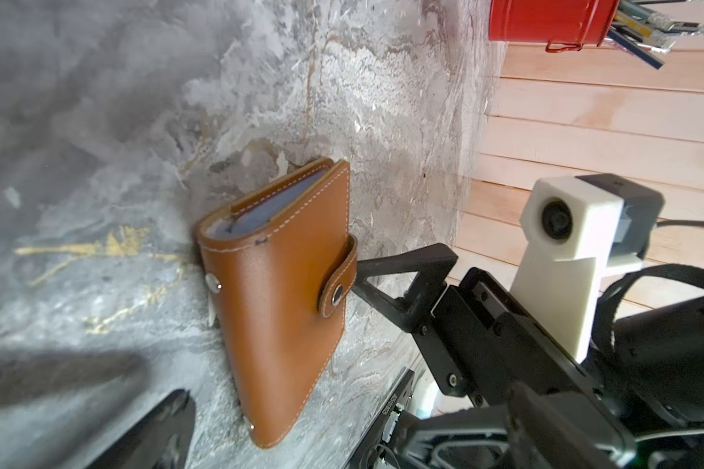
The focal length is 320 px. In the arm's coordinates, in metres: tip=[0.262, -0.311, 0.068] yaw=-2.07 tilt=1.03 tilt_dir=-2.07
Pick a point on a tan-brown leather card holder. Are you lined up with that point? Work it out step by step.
Tan-brown leather card holder: pixel (276, 241)
Where the gripper would land if lowered straight down: (251, 351)
Offset right in the picture ≈ 0.011 m
Offset up in the picture ≈ 0.038 m
Picture right, in the arm's axes = (cos(yaw), sin(yaw)) = (cos(-2.07), sin(-2.07)) = (-0.479, -0.878)
Picture up, in the arm's axes = (-sin(yaw), cos(yaw)) = (0.878, -0.479)
Move = offset right · picture right + offset up · picture up = 0.011 · (-0.479, -0.878) + 0.038 · (0.878, -0.479) = (0.028, -0.028) m
Goal = tip + move = (0.262, -0.311) + (0.028, -0.028) = (0.290, -0.339) m
Length of the move = √(0.028² + (-0.028)²) = 0.040 m
Lined up (within 0.02 m)? 0.040 ≥ 0.02, so no
